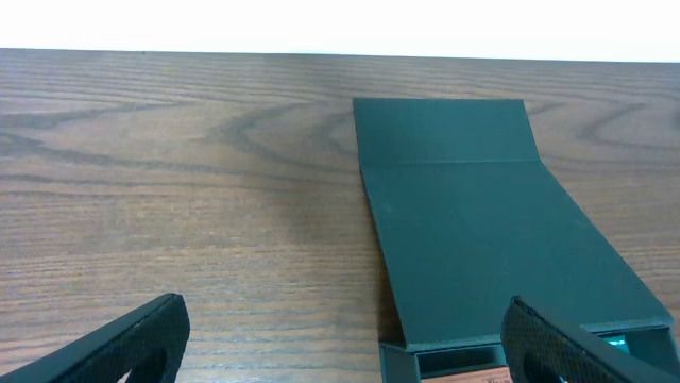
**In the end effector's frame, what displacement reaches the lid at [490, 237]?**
The fingertips will meet the lid at [490, 237] after a gripper-frame move of 0.124 meters right, 0.089 meters down and 0.171 meters forward.

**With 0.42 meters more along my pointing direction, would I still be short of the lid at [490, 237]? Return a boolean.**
false

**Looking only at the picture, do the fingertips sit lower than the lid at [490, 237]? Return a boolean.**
True.

